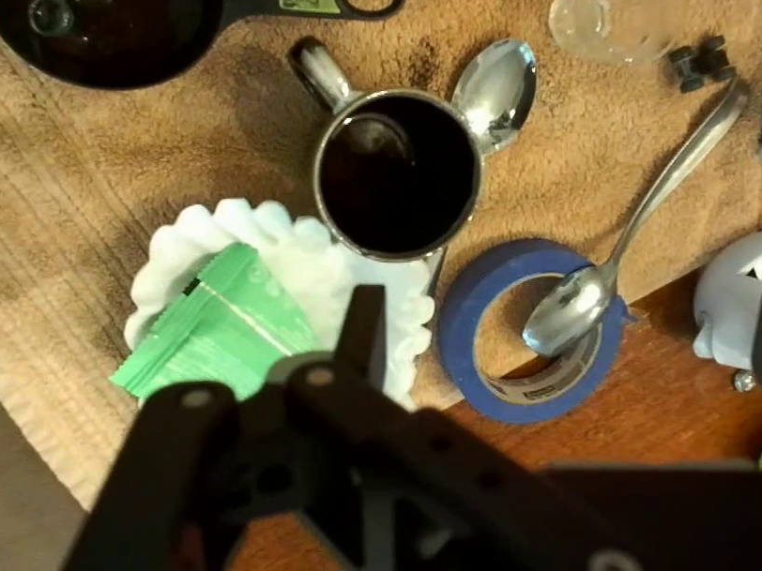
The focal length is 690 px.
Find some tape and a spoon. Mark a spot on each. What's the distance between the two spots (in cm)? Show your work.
Tape: pixel (535, 398), depth ≈ 40.8 cm
Spoon: pixel (497, 82), depth ≈ 35.5 cm
Gap in the image plane ≈ 17.8 cm
Depth gap = 40.8 - 35.5 = 5.3 cm
Distance = sqrt(gap in the image plane^2 + depth gap^2) = sqrt(17.8^2 + 5.3^2) = 18.6 cm
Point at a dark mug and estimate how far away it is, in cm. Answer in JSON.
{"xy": [398, 161], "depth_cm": 35.6}
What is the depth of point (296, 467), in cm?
11.4
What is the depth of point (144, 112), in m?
0.336
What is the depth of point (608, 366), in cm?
41.0
